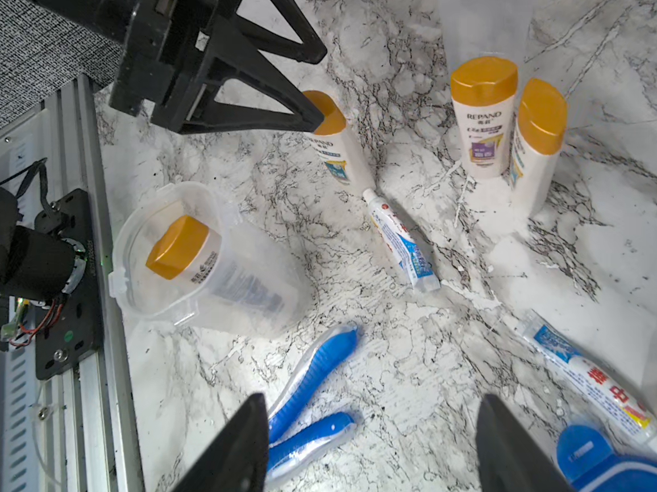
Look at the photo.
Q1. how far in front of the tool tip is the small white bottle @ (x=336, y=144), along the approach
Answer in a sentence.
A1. The remaining forward travel before the fingers are even with the small white bottle @ (x=336, y=144) is 22 cm.

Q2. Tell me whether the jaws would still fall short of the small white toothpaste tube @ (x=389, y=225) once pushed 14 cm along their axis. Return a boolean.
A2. true

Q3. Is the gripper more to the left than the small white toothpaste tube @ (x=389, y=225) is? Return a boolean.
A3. true

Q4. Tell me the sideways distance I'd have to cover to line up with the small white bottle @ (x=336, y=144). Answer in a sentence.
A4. Taken left-right from the claw, the small white bottle @ (x=336, y=144) is located 3 cm to the left.

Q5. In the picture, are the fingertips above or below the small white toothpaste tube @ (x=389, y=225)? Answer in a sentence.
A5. The fingertips appear below the small white toothpaste tube @ (x=389, y=225) in the picture.

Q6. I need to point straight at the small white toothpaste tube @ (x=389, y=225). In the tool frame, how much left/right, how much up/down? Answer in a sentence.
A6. Aligning the claw with the small white toothpaste tube @ (x=389, y=225) in gripper coordinates takes 1 cm to the right and 8 cm down.

